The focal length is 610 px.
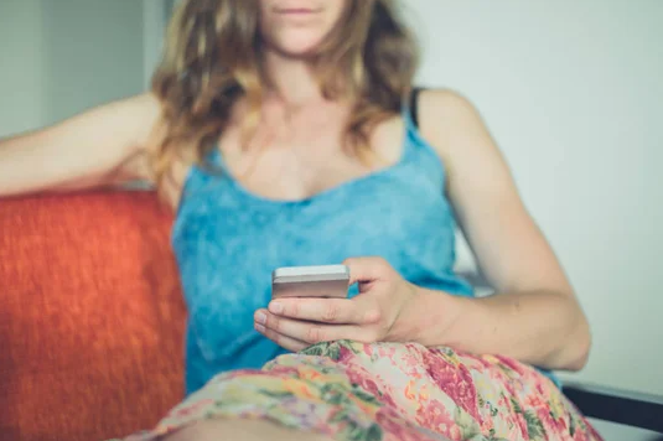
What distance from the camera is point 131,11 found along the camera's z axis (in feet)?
5.12

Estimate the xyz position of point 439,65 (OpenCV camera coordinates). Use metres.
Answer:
(0.25, -0.36, 1.43)

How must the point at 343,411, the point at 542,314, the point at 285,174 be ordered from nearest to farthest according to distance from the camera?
the point at 343,411 → the point at 542,314 → the point at 285,174

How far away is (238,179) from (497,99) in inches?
27.6

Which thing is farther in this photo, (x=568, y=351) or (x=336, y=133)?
(x=336, y=133)

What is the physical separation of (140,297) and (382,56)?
0.58 meters

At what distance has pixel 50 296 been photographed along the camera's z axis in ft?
2.88

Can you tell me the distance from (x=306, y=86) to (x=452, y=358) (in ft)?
1.99

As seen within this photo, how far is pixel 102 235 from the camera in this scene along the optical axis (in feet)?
3.12

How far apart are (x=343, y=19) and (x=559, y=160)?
0.59 meters

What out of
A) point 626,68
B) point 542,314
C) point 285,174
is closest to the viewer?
point 542,314

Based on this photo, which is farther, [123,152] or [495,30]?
[495,30]

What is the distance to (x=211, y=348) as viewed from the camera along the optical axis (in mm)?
875

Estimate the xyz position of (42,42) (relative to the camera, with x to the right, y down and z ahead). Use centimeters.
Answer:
(-63, -39, 136)

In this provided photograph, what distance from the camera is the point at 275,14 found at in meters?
1.00

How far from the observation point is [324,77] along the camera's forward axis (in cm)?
106

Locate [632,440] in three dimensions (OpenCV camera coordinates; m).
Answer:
(0.60, 0.44, 1.21)

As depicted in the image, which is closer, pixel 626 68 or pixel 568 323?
pixel 568 323

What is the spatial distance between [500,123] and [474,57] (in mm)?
164

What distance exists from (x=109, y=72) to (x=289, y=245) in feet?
3.01

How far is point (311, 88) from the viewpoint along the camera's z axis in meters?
1.08

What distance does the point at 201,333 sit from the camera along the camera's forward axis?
2.90 feet

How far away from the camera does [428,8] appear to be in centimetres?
143
